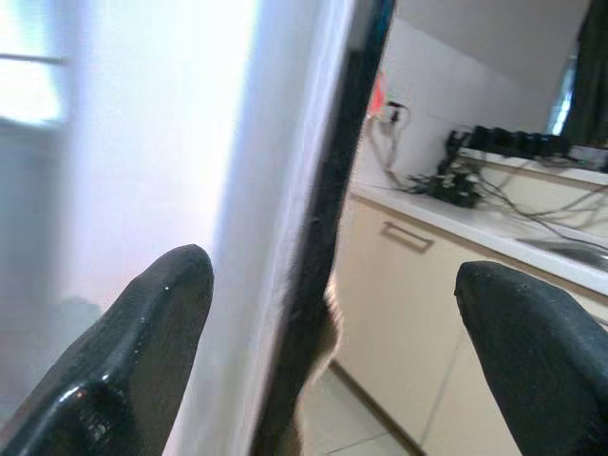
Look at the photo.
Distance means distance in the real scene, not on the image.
Find the distance between the spot at pixel (156, 330) and the spot at pixel (207, 288). Answer in a sentence. As the crow flies, the spot at pixel (156, 330) to the spot at pixel (207, 288) is 30 millimeters.
Estimate the camera's range to the spot at pixel (481, 310). Answer in a sentence. From where the picture was taken, the spot at pixel (481, 310) is about 88 millimeters away.
Can you measure the spot at pixel (481, 310) to the spot at pixel (177, 382)? Answer in a sentence. The vector from the spot at pixel (481, 310) to the spot at pixel (177, 382) has a length of 69 millimeters.
Find the depth of the spot at pixel (570, 397). Answer in a sentence. The spot at pixel (570, 397) is at a depth of 62 millimeters.
Please tell me the depth of the spot at pixel (156, 330) as seen from the camera. Answer in a sentence. The distance between the lens and the spot at pixel (156, 330) is 67 millimeters.
Let me know the depth of the spot at pixel (125, 337). Answer in a sentence. Looking through the camera, the spot at pixel (125, 337) is about 62 millimeters away.
please estimate depth for the spot at pixel (177, 382)
Answer in a sentence. The picture puts the spot at pixel (177, 382) at a depth of 80 millimeters.
Under 50 millimeters from the camera, the spot at pixel (207, 288)? (Y/N) N
